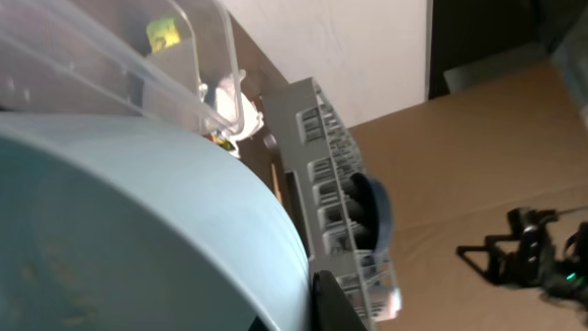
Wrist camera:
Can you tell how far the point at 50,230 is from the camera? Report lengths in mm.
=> 115
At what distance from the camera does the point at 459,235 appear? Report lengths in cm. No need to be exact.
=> 102
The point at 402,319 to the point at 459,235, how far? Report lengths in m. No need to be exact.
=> 0.33
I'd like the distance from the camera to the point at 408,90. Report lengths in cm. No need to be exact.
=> 107
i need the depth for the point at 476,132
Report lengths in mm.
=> 1076
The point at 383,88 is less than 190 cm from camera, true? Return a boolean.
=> true
